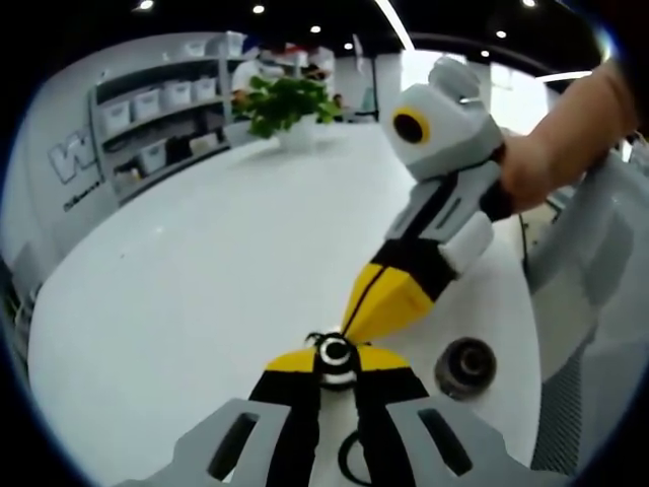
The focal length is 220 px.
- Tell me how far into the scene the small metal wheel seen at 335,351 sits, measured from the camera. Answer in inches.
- Its depth is about 4.8 in.
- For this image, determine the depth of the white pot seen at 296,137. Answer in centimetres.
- Its depth is about 66.0 cm.
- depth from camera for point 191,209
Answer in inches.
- Roughly 15.3 in from the viewpoint.
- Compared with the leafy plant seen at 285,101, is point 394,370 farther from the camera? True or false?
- false
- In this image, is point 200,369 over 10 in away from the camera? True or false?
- false
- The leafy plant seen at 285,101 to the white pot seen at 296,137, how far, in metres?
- 0.136 m or so.
